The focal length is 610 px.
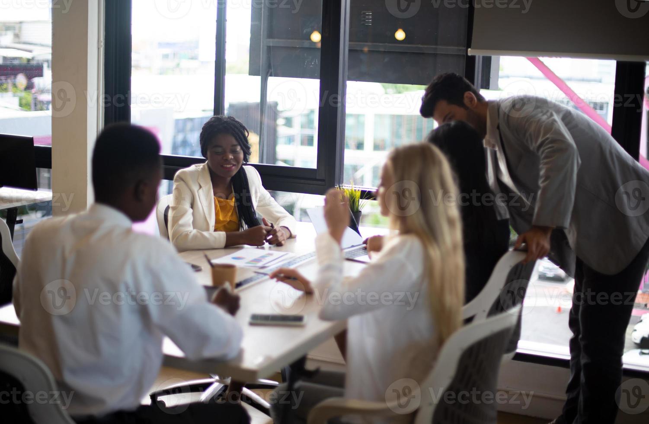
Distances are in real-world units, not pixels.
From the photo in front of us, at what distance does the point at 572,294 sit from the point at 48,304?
8.19 feet

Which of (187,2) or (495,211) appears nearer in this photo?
(495,211)

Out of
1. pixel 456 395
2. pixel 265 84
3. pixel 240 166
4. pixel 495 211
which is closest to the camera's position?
pixel 456 395

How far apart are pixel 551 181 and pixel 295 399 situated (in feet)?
3.92

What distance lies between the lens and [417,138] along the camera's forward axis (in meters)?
3.48

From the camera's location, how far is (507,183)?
8.48ft

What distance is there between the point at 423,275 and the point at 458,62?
2.01 m

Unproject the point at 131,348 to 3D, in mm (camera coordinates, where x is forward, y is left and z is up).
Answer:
(1371, 434, -306)

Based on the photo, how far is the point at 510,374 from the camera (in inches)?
123

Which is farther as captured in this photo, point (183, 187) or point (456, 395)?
point (183, 187)

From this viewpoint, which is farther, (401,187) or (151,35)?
(151,35)

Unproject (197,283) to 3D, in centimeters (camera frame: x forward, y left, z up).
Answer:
(138, 29, -16)

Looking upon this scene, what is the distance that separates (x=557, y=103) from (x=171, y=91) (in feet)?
7.93

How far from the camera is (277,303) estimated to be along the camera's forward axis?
6.18 feet

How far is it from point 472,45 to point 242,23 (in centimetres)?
142

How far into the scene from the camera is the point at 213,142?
3.00 meters

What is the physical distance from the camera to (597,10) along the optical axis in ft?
9.38

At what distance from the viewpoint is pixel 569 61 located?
3.10 meters

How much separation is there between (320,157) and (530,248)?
173cm

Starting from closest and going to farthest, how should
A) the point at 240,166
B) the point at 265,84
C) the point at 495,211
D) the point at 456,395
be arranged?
the point at 456,395 → the point at 495,211 → the point at 240,166 → the point at 265,84

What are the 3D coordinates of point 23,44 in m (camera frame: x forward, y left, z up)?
(4.17, 2.06, 1.14)

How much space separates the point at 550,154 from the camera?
87.7 inches

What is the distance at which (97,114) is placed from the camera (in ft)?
12.8
